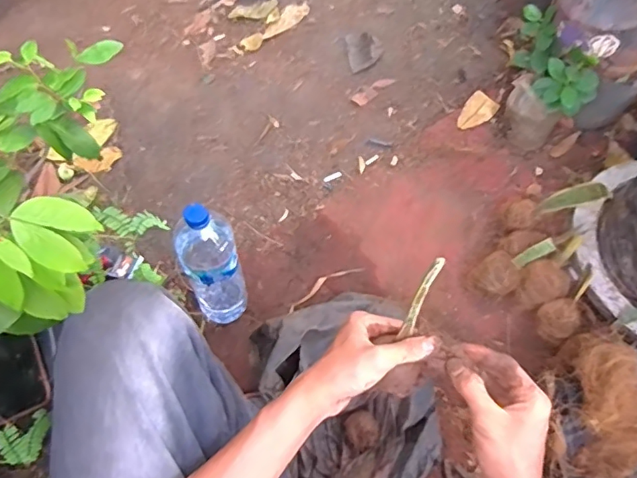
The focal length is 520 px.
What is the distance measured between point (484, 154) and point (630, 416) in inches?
21.22

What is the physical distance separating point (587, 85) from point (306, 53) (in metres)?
0.595

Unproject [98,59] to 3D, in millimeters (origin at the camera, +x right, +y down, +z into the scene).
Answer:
(-203, -166, 482)

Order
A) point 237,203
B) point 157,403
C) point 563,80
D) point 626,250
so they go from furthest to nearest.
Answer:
1. point 237,203
2. point 563,80
3. point 626,250
4. point 157,403

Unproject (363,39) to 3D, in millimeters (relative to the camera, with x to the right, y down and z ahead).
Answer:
(101, -450, 1180)

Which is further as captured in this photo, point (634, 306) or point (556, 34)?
point (556, 34)

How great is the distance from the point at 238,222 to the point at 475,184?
462 mm

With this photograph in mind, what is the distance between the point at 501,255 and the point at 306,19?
2.420 feet

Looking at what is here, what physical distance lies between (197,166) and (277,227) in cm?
21.5

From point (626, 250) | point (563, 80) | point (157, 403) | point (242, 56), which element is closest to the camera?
point (157, 403)

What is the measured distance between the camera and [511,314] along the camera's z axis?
0.880m

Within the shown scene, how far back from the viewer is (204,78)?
1.179 metres

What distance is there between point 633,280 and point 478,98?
19.61 inches

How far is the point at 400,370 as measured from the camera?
0.493m

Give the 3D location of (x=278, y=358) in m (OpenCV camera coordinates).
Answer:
(-0.056, 0.168, 0.736)

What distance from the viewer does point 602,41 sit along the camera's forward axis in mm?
861

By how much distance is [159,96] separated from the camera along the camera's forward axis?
1.150 meters

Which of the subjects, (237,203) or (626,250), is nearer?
(626,250)

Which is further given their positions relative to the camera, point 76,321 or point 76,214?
point 76,321

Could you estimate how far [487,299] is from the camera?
89.2 centimetres

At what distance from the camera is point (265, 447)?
456mm

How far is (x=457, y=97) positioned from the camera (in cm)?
112.4

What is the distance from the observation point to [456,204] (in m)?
1.003
